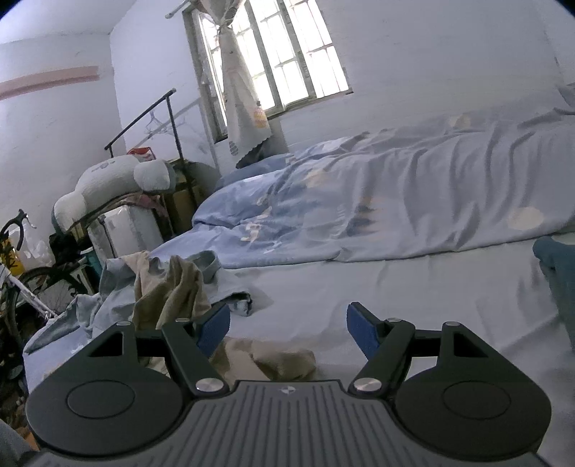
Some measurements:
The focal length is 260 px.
Is the beige garment at <281, 360> out past 20 inches from the camera? True or false?
Answer:
false
distance camera the rumpled duvet at <378, 202>
Answer:
about 28.2 inches
How far back from the lens is the spot at pixel <299, 131>?
Answer:
about 52.3 inches
Less than 10 inches between the lens and the spot at pixel <457, 164>? True or false?
Answer:
false
Determine whether the spot at pixel <357, 195> or the spot at pixel <339, 80> is closer to the camera.
Answer:
the spot at pixel <357, 195>
Guess how far the spot at pixel <346, 414> is from the lens.
Answer:
about 1.9 inches
What is the depth value of the spot at pixel <149, 59>?
Answer:
about 62.8 inches
Give me the depth of the spot at pixel <221, 207>.
Answer:
about 46.0 inches
